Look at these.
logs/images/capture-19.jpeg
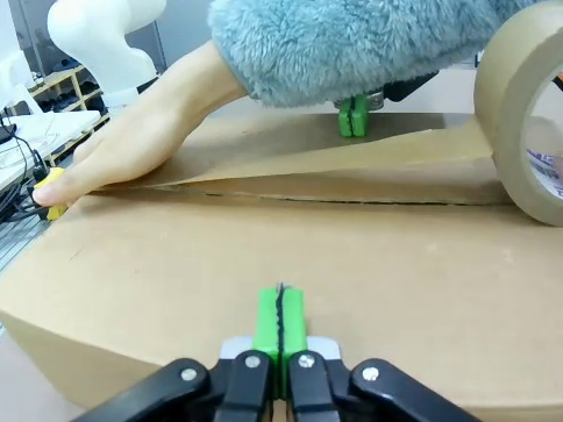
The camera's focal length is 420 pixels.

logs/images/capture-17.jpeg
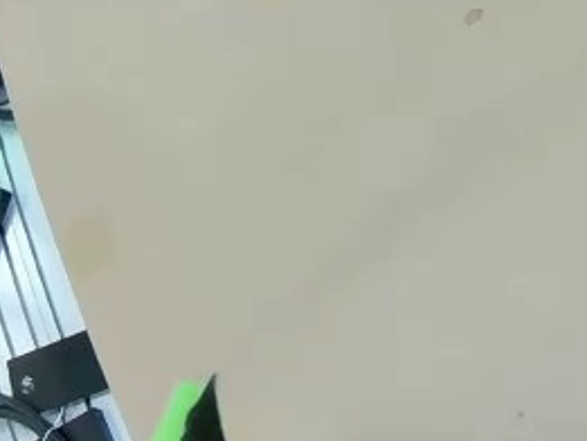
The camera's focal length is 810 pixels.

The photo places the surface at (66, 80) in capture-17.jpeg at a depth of 65.0 centimeters.
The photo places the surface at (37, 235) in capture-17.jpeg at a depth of 79.8 centimeters.
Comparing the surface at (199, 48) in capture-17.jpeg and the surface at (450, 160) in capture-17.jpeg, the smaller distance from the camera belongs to the surface at (450, 160) in capture-17.jpeg.
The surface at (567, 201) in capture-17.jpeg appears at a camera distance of 49.2 centimeters.
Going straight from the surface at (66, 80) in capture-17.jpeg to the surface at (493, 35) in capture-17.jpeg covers 34.9 centimeters.
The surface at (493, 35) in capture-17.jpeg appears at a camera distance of 54.4 centimeters.
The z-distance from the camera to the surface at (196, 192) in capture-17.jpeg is 57.5 centimeters.
